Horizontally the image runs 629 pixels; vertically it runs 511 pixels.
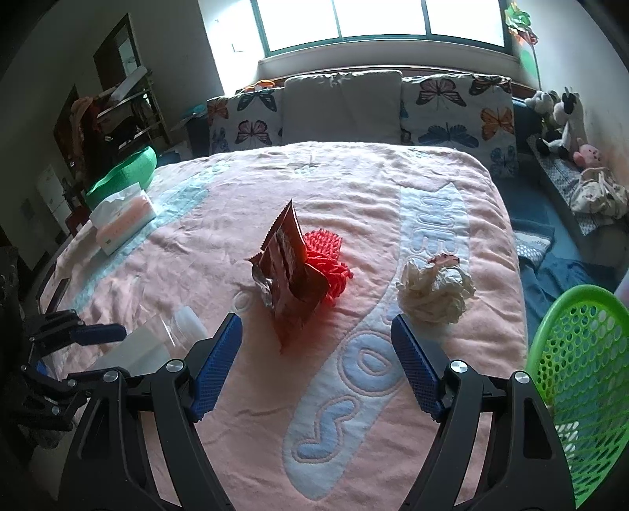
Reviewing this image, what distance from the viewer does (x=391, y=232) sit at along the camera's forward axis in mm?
273

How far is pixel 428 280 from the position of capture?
17.1 cm

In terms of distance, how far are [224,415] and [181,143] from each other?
1835mm

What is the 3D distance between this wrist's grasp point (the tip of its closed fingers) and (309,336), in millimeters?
83

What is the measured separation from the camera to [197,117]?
129.2 centimetres

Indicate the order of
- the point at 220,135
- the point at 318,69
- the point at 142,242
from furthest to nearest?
the point at 318,69
the point at 220,135
the point at 142,242

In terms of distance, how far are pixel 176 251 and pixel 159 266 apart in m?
0.037

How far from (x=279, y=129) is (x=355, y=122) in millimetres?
407

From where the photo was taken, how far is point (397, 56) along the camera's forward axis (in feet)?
3.968

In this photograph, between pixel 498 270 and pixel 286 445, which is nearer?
pixel 286 445

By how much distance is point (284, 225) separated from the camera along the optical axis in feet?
0.670

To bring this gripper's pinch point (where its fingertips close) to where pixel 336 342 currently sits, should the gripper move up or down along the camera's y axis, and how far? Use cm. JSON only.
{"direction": "down", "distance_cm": 3.9}

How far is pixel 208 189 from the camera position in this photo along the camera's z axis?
0.462m

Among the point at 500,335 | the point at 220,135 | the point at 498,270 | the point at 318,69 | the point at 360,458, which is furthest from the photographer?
the point at 318,69

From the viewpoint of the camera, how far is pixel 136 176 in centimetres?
48.4

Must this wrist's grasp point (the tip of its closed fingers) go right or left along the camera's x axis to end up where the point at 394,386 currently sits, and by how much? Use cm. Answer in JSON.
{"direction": "right", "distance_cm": 5.8}

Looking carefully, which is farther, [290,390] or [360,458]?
[290,390]

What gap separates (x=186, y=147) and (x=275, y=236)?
168.8cm

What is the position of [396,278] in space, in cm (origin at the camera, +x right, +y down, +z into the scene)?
(7.8, 2.5, 22.9)

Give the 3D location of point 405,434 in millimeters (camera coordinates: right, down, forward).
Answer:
(64, 130, 129)

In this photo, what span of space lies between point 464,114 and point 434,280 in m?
0.989

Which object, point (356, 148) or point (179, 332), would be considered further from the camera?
point (356, 148)

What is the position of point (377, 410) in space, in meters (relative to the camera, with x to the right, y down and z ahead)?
(0.045, 0.117, 0.148)

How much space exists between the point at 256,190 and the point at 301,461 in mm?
392

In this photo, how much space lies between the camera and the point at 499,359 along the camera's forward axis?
5.62 inches

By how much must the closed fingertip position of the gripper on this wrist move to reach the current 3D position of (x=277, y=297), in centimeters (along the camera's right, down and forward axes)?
(-3.2, -0.1, 6.0)

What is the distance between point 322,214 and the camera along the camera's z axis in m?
0.318
